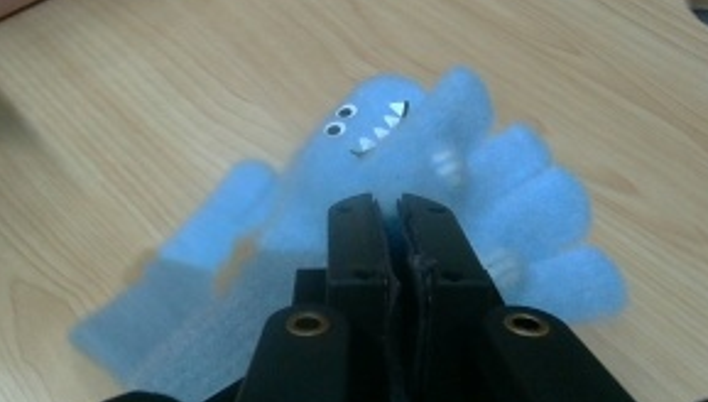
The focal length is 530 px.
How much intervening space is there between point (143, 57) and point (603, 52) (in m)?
0.249

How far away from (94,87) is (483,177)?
0.207m

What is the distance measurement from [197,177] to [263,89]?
0.061 m

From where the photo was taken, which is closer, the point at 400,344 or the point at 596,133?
the point at 400,344

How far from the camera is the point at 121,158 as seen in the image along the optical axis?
0.782 ft

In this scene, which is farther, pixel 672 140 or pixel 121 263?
pixel 672 140

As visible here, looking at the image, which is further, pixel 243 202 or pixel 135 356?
pixel 243 202

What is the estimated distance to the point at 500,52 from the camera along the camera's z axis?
295 millimetres

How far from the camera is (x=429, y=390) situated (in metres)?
0.079

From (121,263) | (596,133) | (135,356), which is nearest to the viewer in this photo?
(135,356)

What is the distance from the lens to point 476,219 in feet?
0.458

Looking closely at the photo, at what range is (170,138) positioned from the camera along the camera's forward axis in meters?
0.247

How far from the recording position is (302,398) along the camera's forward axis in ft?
0.191

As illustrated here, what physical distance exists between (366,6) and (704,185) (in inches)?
7.72

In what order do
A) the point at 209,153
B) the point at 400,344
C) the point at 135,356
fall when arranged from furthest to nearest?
1. the point at 209,153
2. the point at 135,356
3. the point at 400,344

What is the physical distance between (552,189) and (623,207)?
0.118 meters

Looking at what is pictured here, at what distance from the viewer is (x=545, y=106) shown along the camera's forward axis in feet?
0.900

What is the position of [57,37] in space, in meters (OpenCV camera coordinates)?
(-0.158, -0.087, 0.279)

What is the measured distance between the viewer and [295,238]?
0.139 metres

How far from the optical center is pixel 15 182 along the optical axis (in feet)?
0.746

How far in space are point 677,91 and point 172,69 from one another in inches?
10.37

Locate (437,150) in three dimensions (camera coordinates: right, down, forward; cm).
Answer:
(2.3, -1.4, 15.1)

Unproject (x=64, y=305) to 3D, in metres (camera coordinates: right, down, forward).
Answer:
(-0.111, 0.040, 0.198)
